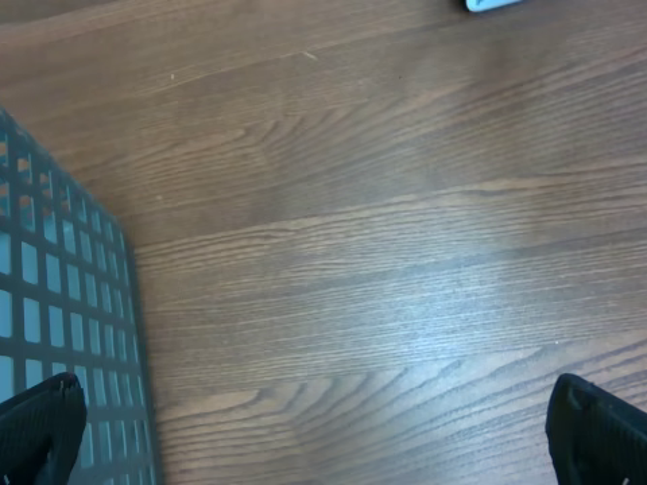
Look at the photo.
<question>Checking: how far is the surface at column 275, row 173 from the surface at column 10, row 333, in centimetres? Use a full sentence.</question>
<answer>The estimated distance from the surface at column 10, row 333 to the surface at column 275, row 173 is 30 cm.</answer>
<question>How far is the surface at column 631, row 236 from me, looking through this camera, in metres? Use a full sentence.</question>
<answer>The surface at column 631, row 236 appears at a camera distance of 0.41 m.</answer>
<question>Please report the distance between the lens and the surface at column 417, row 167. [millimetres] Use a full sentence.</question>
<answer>The surface at column 417, row 167 appears at a camera distance of 454 mm.</answer>
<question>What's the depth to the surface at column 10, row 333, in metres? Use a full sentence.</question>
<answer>The distance between the lens and the surface at column 10, row 333 is 0.22 m.</answer>
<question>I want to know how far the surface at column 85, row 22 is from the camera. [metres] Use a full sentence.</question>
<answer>Measured from the camera, the surface at column 85, row 22 is 0.58 m away.</answer>
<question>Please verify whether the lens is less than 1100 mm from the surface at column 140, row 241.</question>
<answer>yes</answer>
